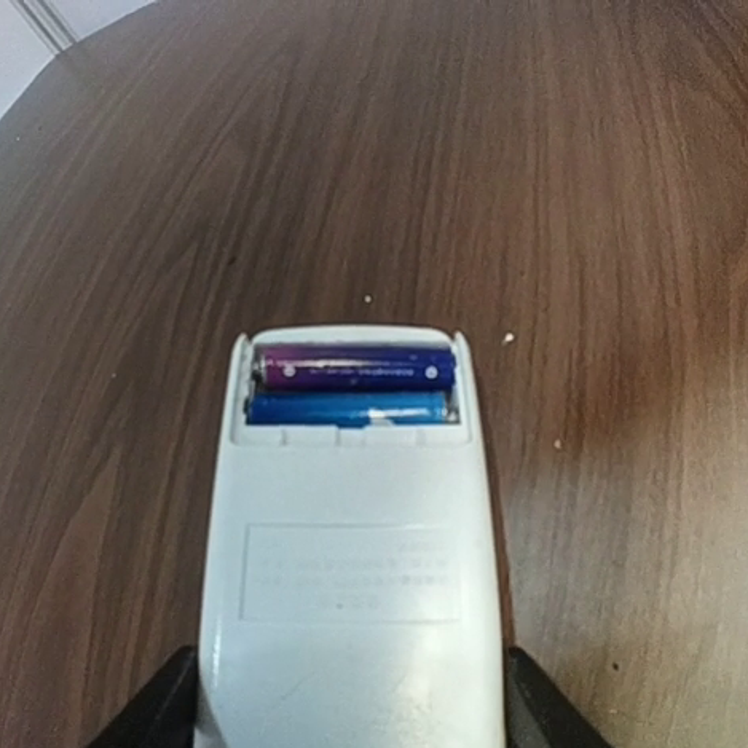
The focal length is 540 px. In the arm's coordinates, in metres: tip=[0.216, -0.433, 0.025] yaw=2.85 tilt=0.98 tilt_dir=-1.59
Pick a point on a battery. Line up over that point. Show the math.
Battery: pixel (286, 367)
Where the gripper would land: (349, 677)
Gap right in the image ≈ -0.008 m
Gap up in the image ≈ 0.060 m
Image right, in the arm's axes = (cos(yaw), sin(yaw)) = (cos(2.85), sin(2.85)) = (-0.958, 0.287)
Image up, in the arm's axes = (-sin(yaw), cos(yaw)) = (-0.287, -0.958)
Move = gap right * image right + gap up * image up = -0.008 * (-0.958, 0.287) + 0.060 * (-0.287, -0.958) = (-0.010, -0.060) m
Target = tip + move = (0.216, -0.433) + (-0.010, -0.060) = (0.206, -0.493) m
Length of the move = sqrt((-0.010)^2 + (-0.060)^2) = 0.061 m
Already lined up (within 0.02 m)? 0.061 >= 0.02, so no
